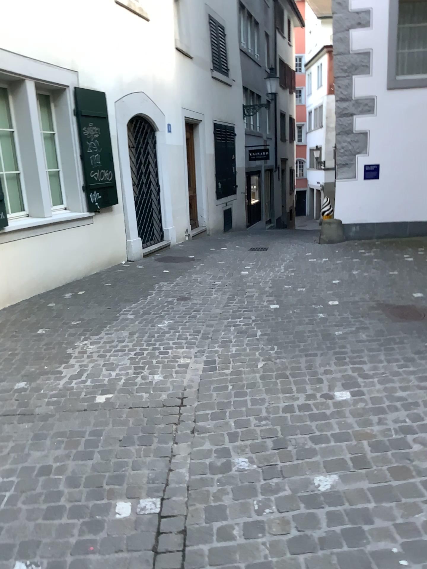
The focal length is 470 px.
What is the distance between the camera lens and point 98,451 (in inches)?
96.6

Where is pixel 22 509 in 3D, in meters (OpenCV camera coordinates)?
(-0.81, 0.99, 2.03)

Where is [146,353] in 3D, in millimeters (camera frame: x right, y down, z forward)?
(-524, 600, 3787)

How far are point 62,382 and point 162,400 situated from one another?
2.58 ft

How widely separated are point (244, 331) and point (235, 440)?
67.7 inches

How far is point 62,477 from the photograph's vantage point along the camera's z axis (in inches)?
88.2

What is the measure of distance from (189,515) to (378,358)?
72.8 inches

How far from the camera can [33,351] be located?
3.91 meters

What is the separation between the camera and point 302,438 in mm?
2416

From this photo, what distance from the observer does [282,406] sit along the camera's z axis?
276 centimetres

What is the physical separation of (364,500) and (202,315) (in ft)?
9.57

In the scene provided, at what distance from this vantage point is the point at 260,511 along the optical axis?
192 cm

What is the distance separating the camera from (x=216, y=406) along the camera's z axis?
2859mm

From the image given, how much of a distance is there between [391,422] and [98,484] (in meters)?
1.49

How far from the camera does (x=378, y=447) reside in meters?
2.26

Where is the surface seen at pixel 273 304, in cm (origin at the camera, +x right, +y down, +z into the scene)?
(62, 27, 484)

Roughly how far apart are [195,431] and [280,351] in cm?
120

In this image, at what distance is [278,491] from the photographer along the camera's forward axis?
6.67ft
